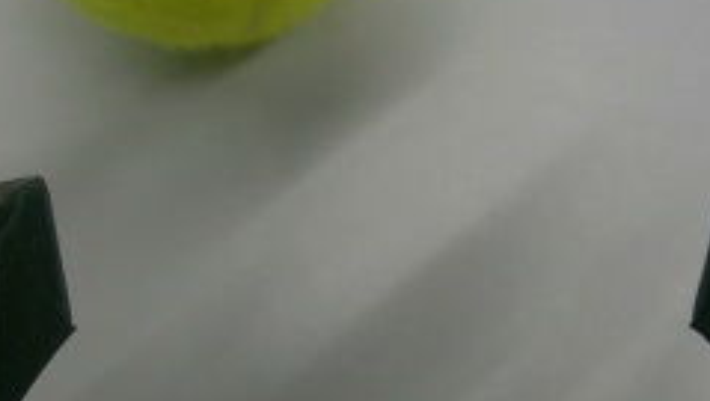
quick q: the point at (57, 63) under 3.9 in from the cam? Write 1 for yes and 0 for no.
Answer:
0
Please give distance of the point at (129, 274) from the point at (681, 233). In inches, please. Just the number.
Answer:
5
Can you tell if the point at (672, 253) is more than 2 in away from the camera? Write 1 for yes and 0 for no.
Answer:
1
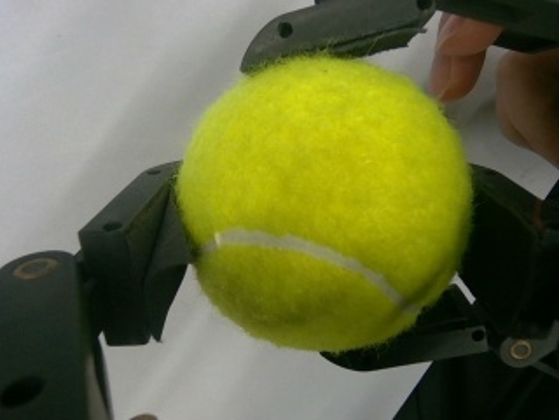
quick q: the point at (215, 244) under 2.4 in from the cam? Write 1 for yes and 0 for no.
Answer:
0
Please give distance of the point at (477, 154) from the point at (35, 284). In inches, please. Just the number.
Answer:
8
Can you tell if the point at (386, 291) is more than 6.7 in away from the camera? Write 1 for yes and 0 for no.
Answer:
0
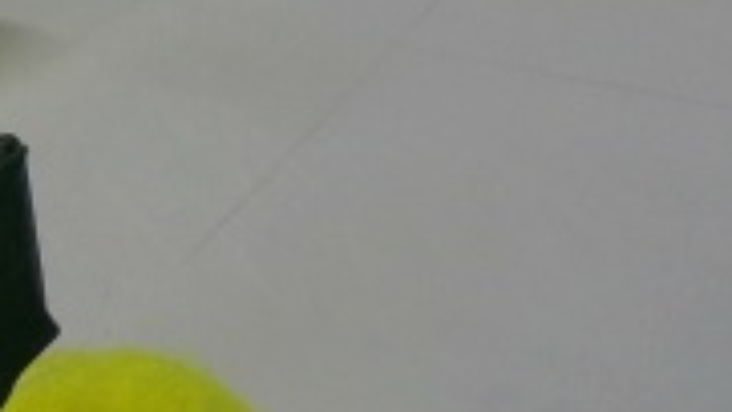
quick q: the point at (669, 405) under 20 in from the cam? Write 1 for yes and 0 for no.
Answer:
1
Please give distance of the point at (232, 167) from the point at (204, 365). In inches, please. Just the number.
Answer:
3
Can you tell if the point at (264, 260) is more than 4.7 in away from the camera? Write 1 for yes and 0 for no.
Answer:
1
